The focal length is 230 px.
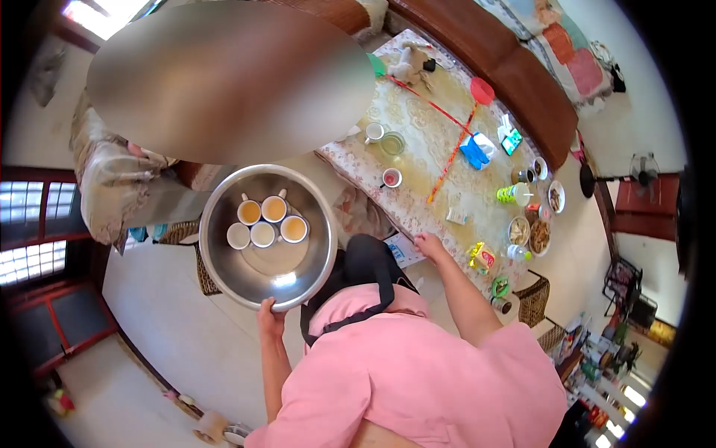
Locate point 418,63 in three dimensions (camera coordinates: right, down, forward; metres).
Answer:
(0.328, -0.697, 0.786)

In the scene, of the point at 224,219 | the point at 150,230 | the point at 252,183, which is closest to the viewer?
the point at 224,219

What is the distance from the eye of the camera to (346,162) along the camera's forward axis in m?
0.87

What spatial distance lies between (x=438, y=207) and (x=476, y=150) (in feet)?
0.98

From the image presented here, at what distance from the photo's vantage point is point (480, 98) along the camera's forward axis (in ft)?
2.80

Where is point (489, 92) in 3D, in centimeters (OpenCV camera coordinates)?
(73.8, -65.6, 84.0)

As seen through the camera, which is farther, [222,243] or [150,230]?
[150,230]

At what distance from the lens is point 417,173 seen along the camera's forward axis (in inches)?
34.52

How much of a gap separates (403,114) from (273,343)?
3.051ft

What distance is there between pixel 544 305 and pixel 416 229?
1.46 metres

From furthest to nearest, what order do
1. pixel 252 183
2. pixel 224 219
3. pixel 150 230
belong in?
pixel 150 230
pixel 252 183
pixel 224 219

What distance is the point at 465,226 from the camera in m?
0.89

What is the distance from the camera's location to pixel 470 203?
88.5 centimetres

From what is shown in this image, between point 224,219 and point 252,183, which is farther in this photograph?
point 252,183

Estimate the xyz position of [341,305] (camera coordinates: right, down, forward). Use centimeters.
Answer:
(-0.5, 17.0, 45.1)

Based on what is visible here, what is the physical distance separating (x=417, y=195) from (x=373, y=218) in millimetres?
522

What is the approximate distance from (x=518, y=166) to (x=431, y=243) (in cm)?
75.3

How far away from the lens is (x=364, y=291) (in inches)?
18.76

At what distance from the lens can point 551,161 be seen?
102.9cm

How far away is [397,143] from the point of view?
80.2 centimetres

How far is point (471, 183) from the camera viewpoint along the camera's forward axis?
34.78 inches

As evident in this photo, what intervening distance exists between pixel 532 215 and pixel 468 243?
1.388ft
